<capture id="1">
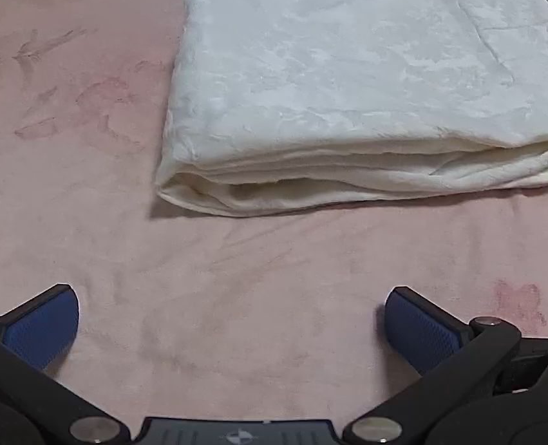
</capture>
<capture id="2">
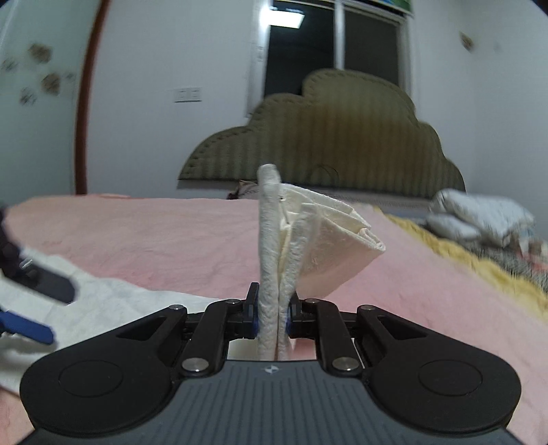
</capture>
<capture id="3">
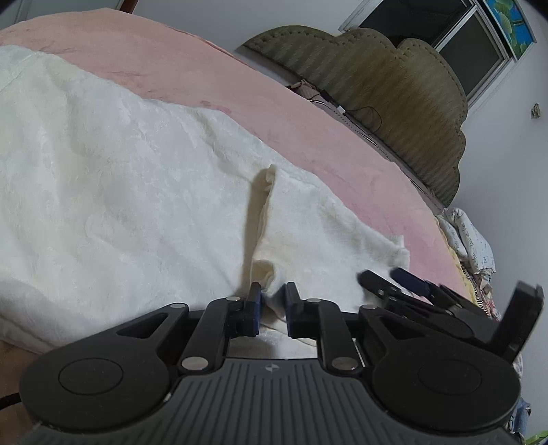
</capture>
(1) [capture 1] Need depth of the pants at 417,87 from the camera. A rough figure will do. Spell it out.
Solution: Twenty-one centimetres
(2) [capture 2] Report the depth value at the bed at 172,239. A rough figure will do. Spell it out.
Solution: Forty-four centimetres
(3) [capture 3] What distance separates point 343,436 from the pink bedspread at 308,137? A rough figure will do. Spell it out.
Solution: Forty-five centimetres
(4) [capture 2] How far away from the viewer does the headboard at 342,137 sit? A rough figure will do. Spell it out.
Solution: One hundred forty-four centimetres
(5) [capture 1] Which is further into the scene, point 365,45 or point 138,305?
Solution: Point 365,45
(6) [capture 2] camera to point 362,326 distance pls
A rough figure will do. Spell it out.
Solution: Eight centimetres
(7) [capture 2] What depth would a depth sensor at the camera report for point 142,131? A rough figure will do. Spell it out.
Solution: One hundred thirty-five centimetres
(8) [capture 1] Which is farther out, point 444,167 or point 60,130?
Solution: Point 60,130
